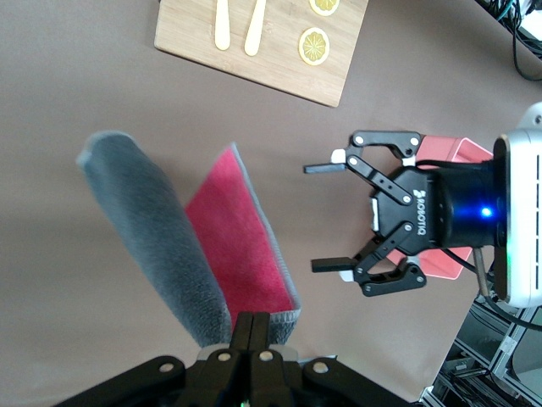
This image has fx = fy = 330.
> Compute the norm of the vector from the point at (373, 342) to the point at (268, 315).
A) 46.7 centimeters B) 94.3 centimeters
B)
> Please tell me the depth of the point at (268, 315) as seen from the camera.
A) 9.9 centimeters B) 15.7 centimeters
B)
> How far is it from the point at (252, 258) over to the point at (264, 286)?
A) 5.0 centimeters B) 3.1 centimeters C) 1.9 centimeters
C)
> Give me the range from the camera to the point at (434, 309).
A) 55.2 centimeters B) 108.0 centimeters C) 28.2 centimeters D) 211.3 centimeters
B)
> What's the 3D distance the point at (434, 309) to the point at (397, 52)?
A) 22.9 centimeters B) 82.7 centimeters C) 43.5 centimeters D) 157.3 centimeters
B)
